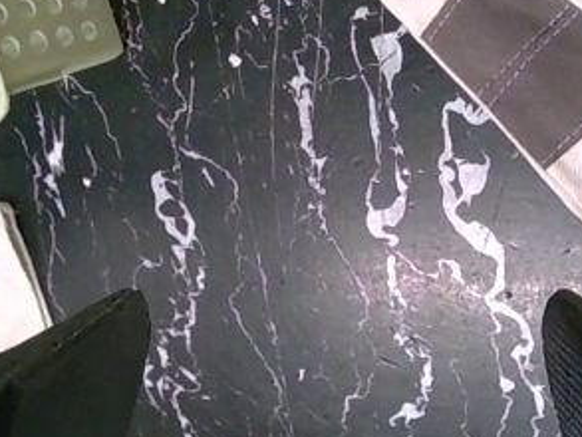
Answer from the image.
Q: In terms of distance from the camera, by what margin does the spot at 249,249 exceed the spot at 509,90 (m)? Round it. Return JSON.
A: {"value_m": 0.11}
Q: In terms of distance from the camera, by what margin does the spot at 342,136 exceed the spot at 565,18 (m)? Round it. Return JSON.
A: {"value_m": 0.08}
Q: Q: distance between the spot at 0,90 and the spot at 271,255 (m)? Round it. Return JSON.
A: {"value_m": 0.15}
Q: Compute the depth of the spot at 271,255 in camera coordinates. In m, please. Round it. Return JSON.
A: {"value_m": 0.40}
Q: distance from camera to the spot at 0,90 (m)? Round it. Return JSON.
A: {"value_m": 0.33}
